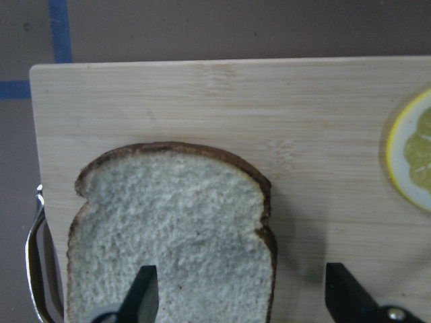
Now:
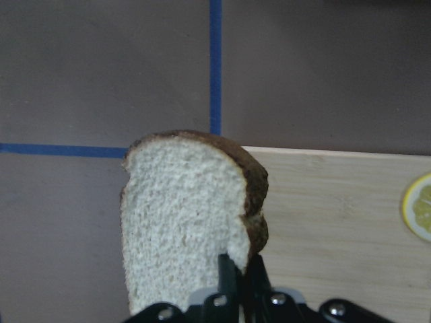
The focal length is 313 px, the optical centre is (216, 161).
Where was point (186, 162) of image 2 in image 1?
moved
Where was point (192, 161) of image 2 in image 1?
moved
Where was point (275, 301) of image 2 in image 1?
on the gripper
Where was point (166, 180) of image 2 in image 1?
moved
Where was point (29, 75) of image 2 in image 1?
out of view
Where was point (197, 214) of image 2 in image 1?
moved
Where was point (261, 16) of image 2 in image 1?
out of view
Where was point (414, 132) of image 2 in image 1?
[404, 12]
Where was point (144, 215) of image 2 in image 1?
moved
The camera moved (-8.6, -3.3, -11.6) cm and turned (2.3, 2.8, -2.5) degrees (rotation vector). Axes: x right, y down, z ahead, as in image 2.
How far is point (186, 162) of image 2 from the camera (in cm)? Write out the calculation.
In image 1: it moved, so can't triangulate
Depth ≈ 15.9 cm
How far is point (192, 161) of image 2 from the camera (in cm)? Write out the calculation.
In image 1: it moved, so can't triangulate
Depth ≈ 15.7 cm
